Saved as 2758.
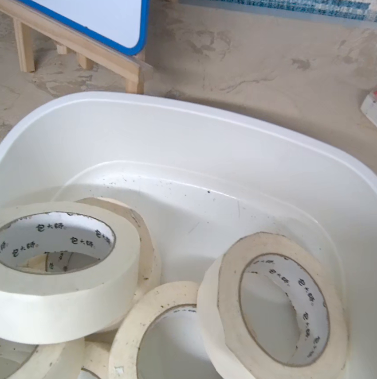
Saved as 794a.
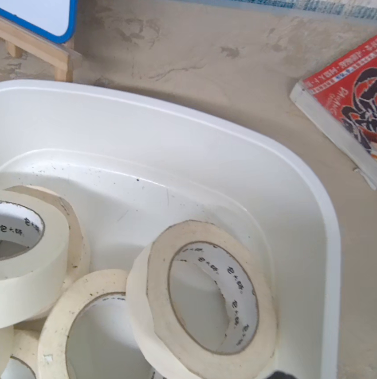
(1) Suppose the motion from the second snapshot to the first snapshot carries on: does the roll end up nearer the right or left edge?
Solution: right
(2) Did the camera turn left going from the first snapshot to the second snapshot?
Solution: no
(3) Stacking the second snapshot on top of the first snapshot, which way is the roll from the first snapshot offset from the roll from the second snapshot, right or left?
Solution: right
